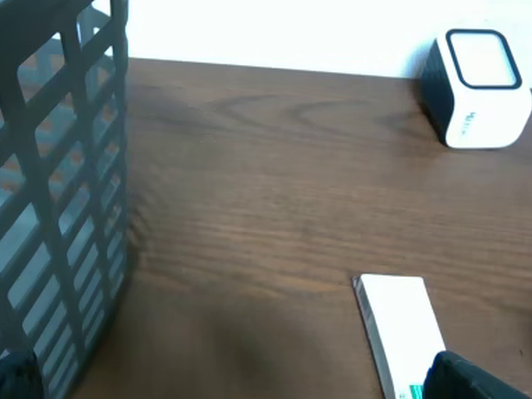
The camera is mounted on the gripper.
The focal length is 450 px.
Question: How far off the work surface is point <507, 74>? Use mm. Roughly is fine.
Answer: 71

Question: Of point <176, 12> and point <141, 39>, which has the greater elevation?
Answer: point <176, 12>

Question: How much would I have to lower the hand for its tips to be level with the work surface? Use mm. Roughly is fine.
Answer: 214

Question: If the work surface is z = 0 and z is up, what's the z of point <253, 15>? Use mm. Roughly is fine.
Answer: 62

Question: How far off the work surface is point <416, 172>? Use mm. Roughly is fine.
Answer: 0

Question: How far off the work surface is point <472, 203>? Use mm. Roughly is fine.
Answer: 0

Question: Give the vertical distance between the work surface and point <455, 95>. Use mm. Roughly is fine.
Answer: 60

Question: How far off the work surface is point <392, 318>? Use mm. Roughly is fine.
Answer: 24

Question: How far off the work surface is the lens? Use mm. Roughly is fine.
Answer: 307

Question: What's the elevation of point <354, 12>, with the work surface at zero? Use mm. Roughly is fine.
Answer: 78

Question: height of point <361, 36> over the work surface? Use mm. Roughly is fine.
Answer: 49

